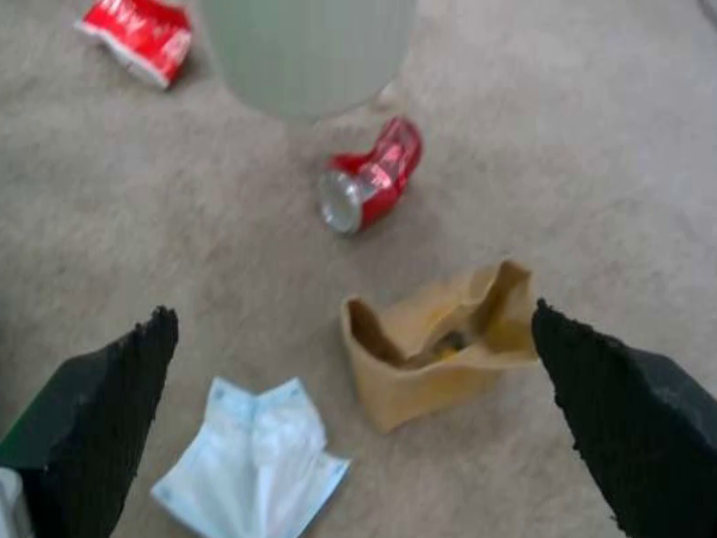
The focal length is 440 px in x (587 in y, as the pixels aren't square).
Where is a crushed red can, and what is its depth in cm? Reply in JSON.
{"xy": [367, 175], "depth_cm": 45.7}
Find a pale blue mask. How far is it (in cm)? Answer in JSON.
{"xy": [254, 469], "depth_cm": 30.2}
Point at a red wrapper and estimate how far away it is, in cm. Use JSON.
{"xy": [136, 33], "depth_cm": 56.5}
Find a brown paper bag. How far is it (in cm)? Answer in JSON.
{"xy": [429, 347], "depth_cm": 37.4}
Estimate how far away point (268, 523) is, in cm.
28.4
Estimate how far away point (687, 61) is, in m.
0.814
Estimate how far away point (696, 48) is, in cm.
85.6
